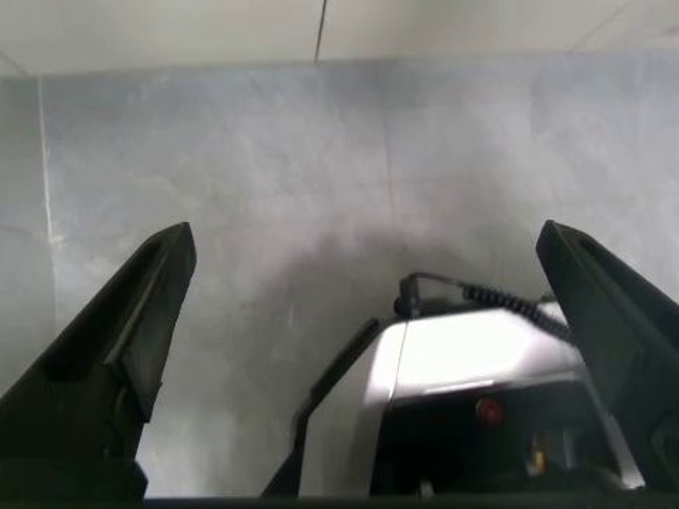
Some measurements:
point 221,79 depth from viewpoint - 31 in
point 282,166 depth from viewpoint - 31 in
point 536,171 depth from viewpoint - 34 in
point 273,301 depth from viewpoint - 31 in
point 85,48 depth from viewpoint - 23 in
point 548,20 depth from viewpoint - 26 in
